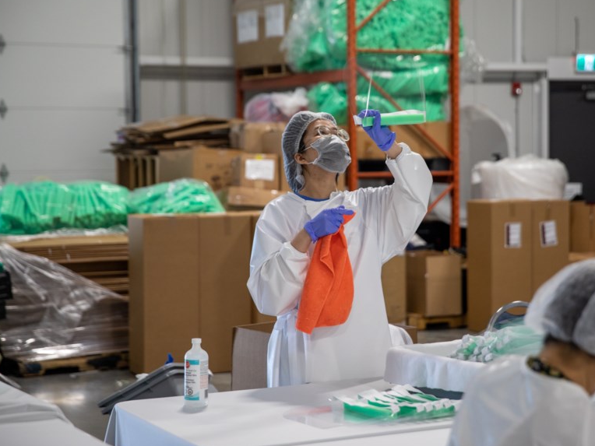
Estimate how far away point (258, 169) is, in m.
7.10
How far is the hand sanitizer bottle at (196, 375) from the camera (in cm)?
278.9
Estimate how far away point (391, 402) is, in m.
2.63
